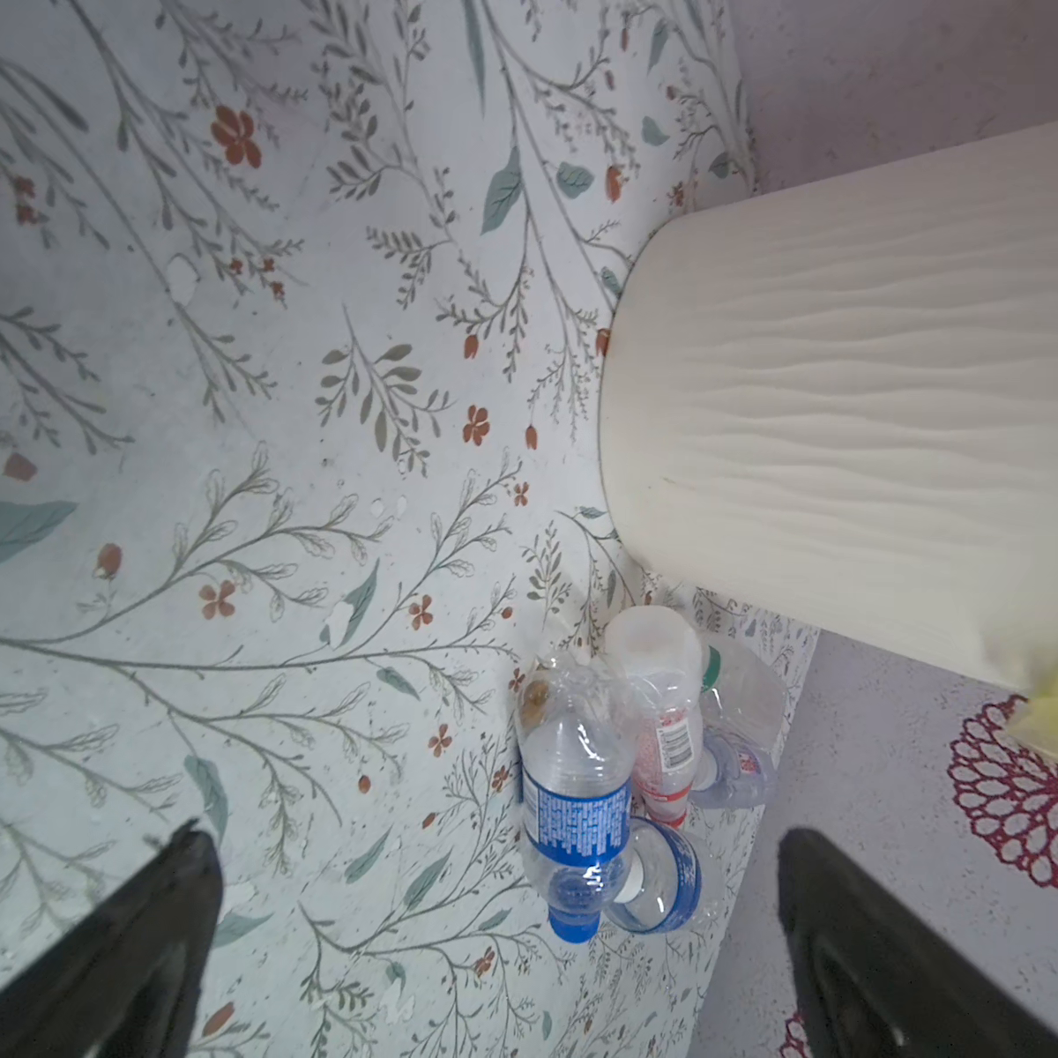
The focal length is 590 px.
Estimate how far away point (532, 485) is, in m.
0.297
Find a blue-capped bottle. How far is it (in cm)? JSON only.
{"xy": [576, 751], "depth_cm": 28.0}
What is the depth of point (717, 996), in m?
0.718
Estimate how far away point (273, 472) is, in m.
0.194
